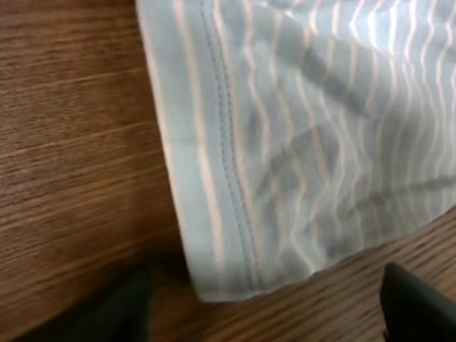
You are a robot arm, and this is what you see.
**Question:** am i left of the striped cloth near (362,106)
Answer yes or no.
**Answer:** yes

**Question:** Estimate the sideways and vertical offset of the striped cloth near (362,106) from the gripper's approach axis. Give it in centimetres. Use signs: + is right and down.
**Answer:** (3.9, -3.7)

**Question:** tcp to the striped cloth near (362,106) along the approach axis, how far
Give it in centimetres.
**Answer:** 5.6

